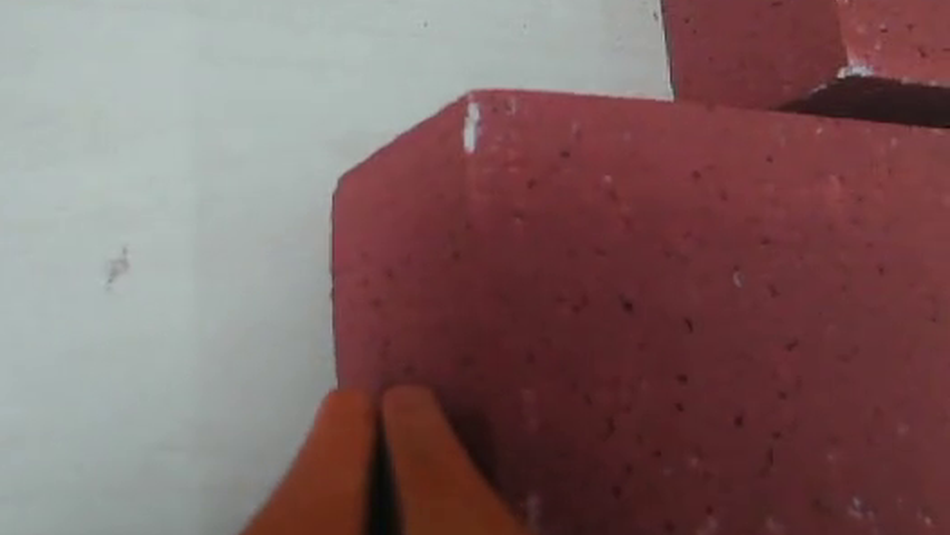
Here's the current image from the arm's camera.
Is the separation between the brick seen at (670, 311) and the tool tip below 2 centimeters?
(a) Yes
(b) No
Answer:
b
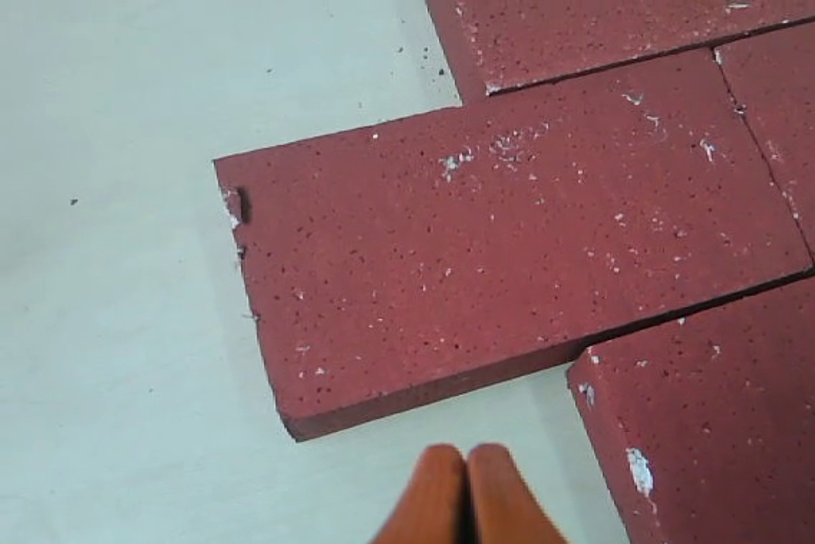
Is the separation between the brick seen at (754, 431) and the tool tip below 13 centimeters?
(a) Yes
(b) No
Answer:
b
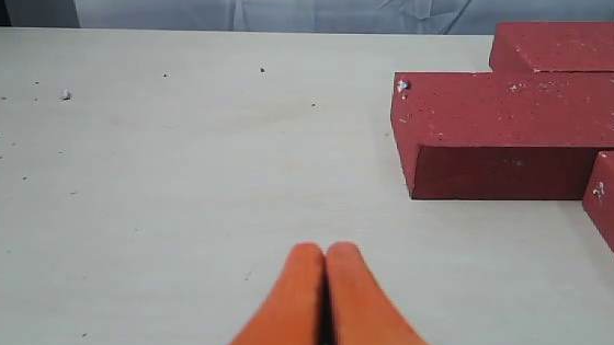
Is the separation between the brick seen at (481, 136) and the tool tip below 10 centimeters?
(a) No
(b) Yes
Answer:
a
